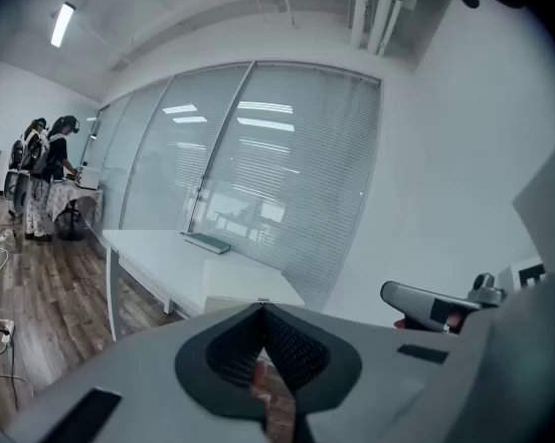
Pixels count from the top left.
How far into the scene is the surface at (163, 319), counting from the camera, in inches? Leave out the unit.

34.1

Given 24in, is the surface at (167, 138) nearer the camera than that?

No

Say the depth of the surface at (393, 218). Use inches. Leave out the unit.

30.9

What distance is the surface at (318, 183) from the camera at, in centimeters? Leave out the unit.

90.0

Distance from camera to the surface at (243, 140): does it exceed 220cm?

No

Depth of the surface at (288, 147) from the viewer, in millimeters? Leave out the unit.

940

